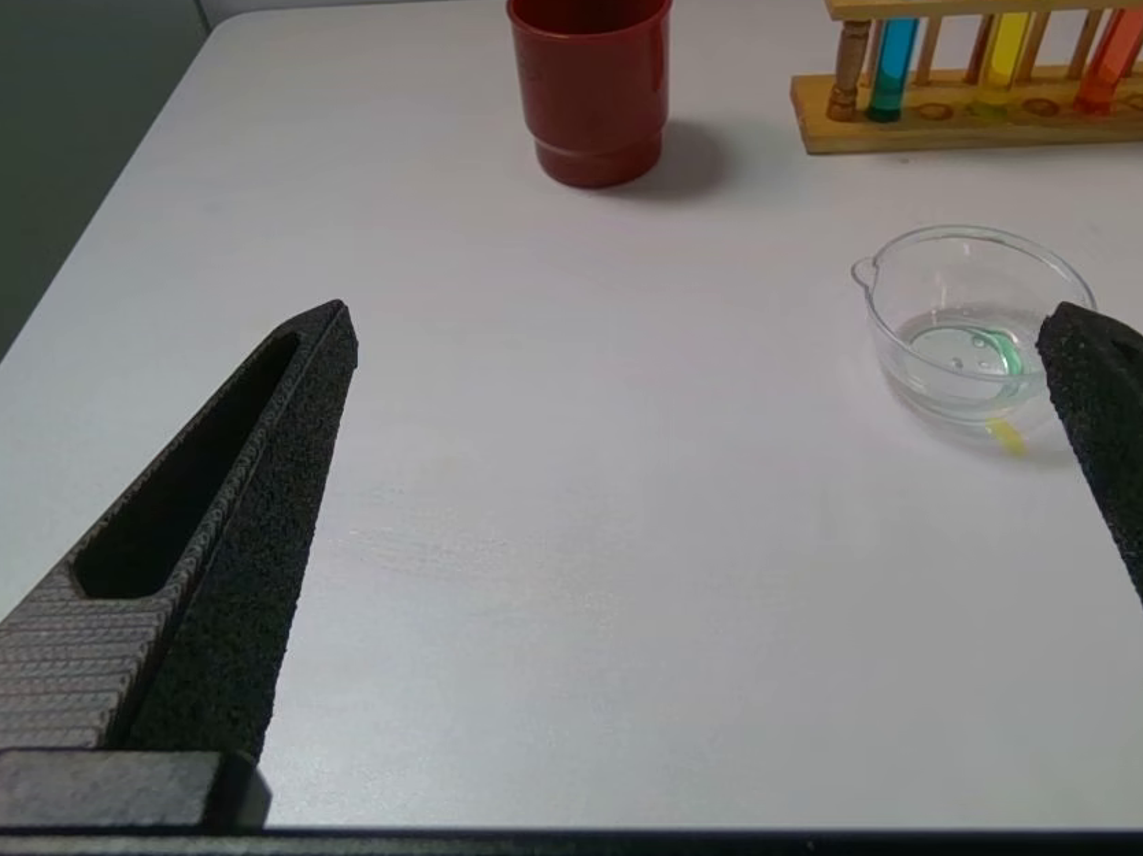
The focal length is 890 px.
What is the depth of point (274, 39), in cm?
60.0
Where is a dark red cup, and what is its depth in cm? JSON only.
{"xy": [588, 11], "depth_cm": 47.4}
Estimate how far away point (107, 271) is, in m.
0.438
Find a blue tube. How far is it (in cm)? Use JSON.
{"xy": [899, 29], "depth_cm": 44.4}
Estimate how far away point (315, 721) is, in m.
0.284
